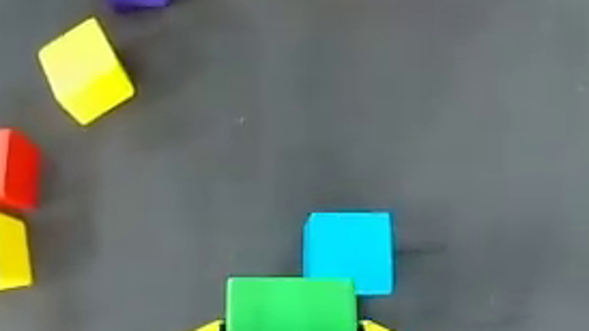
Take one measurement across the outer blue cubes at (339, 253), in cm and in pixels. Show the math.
Physical size ~ 3.3 cm
Opposite edges: (304, 253), (394, 253)
Size in the image = 394 - 304 = 90 px
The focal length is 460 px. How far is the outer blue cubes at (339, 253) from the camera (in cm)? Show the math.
Depth = focal length * physical size / size in the image = 460 * 3.3 / 90 = 16.9 cm
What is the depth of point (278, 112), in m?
0.20
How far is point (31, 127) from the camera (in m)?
0.19
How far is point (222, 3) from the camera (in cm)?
22.0
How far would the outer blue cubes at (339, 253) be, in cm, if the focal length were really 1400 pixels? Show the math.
Depth = focal length * physical size / size in the image = 1400 * 3.3 / 90 = 51.3 cm
